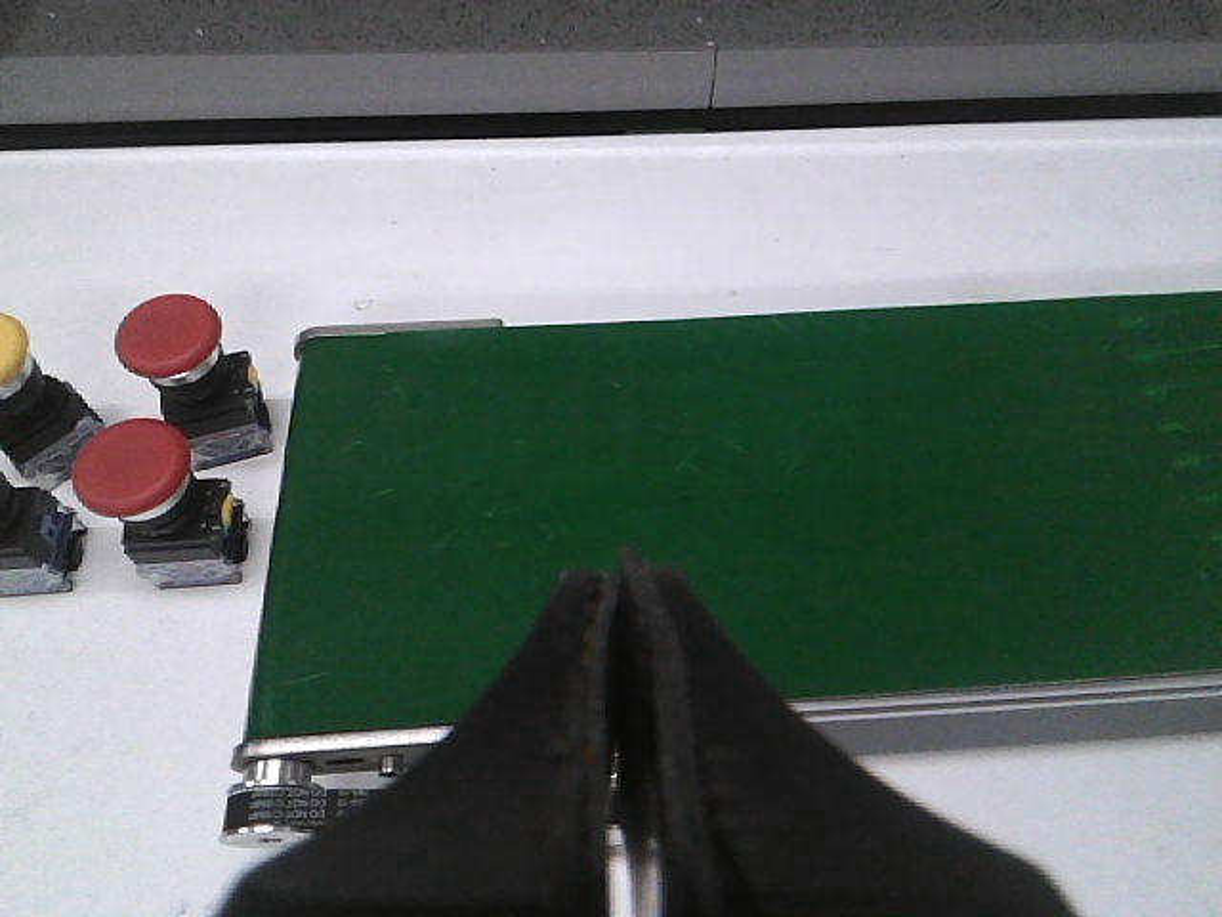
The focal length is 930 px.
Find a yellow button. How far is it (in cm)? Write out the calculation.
Position in the image: (14, 342)
Edge pixels: (14, 318), (14, 377)
Size in pixels = 377 - 318 = 59 px
Actual size ≈ 2.3 cm
Depth = focal length * actual size / size in pixels = 930 * 2.3 / 59 = 36.3 cm
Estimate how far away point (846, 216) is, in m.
0.49
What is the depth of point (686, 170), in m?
0.50
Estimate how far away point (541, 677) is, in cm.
8.5
